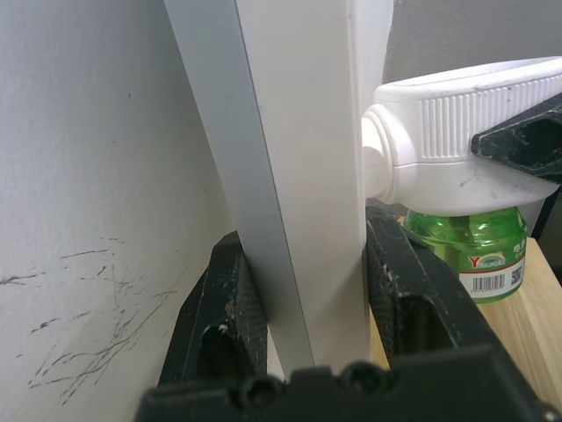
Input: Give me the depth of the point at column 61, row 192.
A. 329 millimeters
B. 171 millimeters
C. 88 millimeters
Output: C. 88 millimeters
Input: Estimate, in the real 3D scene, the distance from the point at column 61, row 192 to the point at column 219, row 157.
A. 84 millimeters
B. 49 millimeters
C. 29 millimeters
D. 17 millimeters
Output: B. 49 millimeters
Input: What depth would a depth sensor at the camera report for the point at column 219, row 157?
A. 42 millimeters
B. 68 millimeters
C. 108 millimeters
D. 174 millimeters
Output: B. 68 millimeters
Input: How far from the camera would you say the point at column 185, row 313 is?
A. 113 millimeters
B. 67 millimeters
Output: B. 67 millimeters
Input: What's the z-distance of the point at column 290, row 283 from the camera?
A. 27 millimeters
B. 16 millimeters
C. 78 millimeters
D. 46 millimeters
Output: C. 78 millimeters
